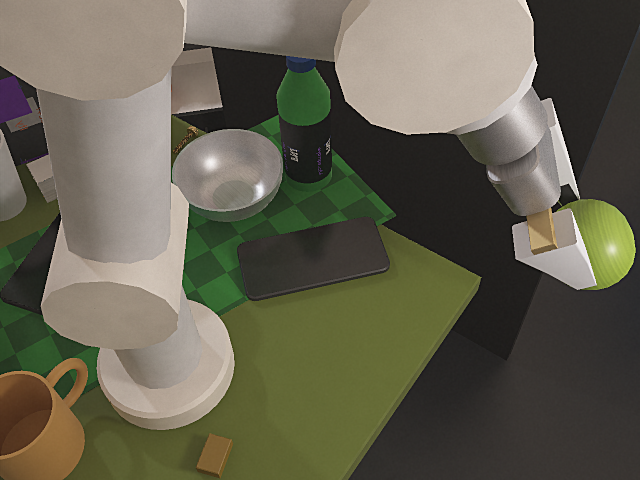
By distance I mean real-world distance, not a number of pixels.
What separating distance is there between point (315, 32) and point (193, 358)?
1.255 feet

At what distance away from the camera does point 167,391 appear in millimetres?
641

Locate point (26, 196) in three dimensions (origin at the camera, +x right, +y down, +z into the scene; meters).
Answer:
(-0.353, -0.052, 0.837)

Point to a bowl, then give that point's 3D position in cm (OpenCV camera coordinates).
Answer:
[228, 174], at (-11.0, -7.9, 84.0)

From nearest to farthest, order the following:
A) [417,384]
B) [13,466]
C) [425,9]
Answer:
[425,9], [13,466], [417,384]

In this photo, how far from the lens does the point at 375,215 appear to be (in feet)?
2.63

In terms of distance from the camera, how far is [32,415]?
0.66m

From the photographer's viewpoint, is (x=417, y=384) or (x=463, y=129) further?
(x=417, y=384)

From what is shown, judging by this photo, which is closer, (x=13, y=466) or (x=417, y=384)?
(x=13, y=466)

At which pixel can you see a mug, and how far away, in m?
[31, 418], 0.662 m

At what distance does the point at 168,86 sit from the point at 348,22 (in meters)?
0.13

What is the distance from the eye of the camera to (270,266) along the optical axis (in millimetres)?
754

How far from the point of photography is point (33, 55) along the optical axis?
1.053 ft

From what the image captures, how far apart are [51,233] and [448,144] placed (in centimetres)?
62.1

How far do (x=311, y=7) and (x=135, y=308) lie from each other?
0.869 ft

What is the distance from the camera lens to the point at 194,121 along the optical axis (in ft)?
5.32

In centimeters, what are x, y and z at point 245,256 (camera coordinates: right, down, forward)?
(-8.2, 1.8, 76.3)

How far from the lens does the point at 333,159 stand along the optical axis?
0.86m

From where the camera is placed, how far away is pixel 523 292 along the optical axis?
4.130 ft
